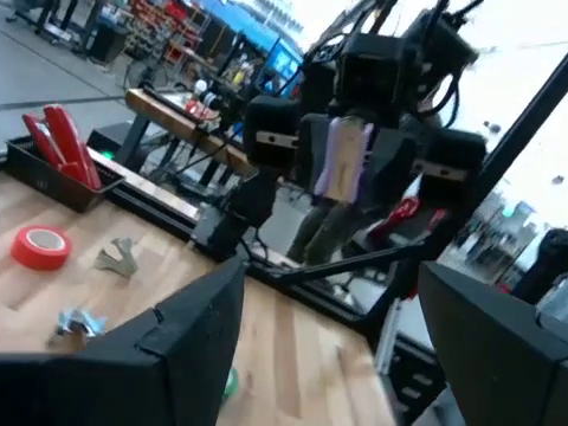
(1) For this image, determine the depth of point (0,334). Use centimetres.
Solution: Somewhere near 38.0cm.
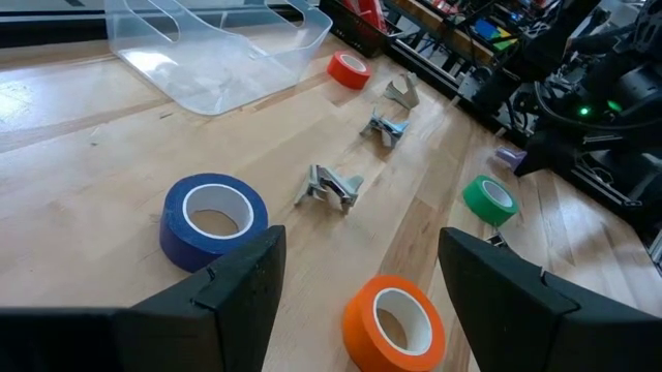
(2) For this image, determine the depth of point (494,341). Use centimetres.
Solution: Somewhere near 7.7cm.
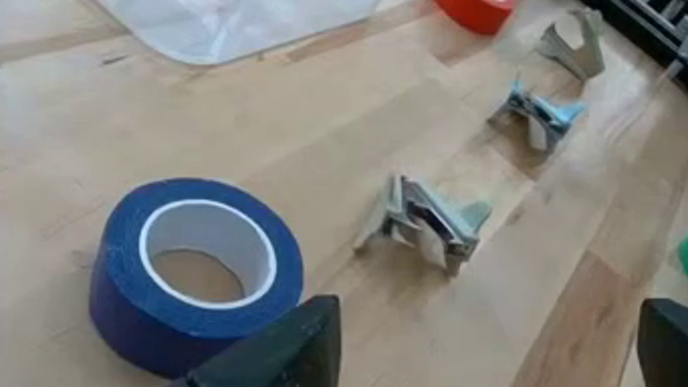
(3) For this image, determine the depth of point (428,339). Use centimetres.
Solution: Somewhere near 25.7cm.
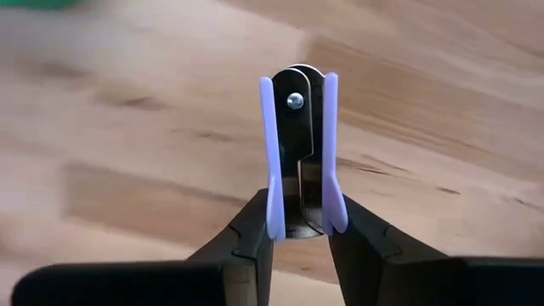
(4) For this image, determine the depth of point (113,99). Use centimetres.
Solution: Somewhere near 12.9cm.
